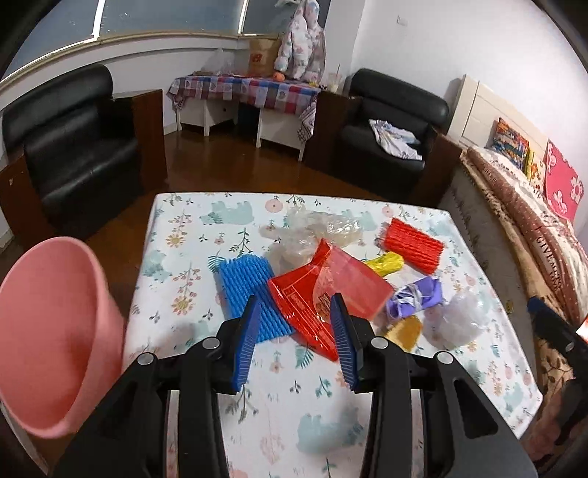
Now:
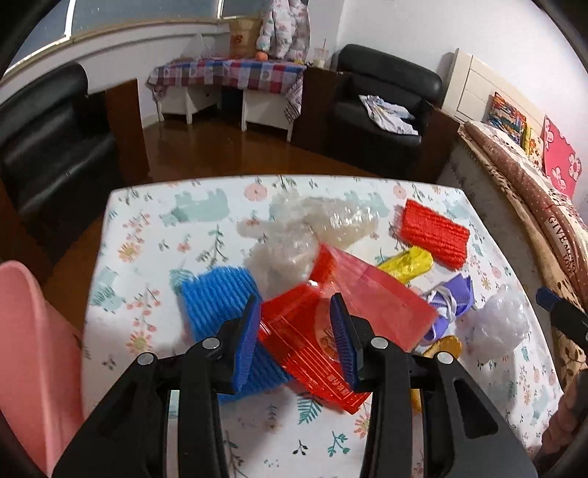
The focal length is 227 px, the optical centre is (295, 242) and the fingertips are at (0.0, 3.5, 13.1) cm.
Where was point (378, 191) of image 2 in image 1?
[369, 210]
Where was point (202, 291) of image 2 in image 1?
[234, 269]
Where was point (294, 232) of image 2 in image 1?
[301, 234]
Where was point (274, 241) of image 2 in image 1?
[286, 241]
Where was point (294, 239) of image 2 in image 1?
[300, 239]
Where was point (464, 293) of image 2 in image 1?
[428, 288]
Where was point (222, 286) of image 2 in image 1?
[248, 267]
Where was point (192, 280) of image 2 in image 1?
[225, 263]
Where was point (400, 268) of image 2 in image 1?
[375, 263]
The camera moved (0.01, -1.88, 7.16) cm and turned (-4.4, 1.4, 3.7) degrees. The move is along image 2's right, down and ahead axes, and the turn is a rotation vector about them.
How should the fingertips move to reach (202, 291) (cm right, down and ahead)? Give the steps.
In image 1: (234, 269)
Lens distortion: too large to triangulate
Depth ≈ 13.8 cm
Right of the camera ≈ -6.2 cm
Down from the camera ≈ 3.3 cm
Offset = (right, down, depth) − fingertips = (-6.2, 3.3, 13.8) − (0.0, 3.5, 13.1) = (-6.2, -0.2, 0.7) cm
Would closing now pinch that exact spot? no
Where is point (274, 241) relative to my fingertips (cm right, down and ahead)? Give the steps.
In image 1: (286, 241)
Lens distortion: small
Corrected for the turn = (286, 241) rotated by (4.4, -1.4, -3.7) degrees = (280, 224)
Parallax in y = 224 − 241 = -17 px
Pixels from centre = 224 − 242 = -18 px
Depth = (focal length × move down − pixels from centre × move ahead) ÷ parallax = (227 × (-1.88) − (-18) × 7.16) ÷ (-17) = (-426.76 − (-128.88)) ÷ (-17) = -297.88 ÷ (-17) = 17.5 cm
Right of the camera = (x − centre x) × depth ÷ focal length = (274 − 295) × 17.5 ÷ 227 = -1.6 cm
Down from the camera = (y − centre y) × depth ÷ focal length = (241 − 242) × 17.5 ÷ 227 = -0.1 cm
Offset = (right, down, depth) − fingertips = (-1.6, -0.1, 17.5) − (0.0, 3.5, 13.1) = (-1.6, -3.6, 4.4) cm
Would closing now pinch that exact spot? no
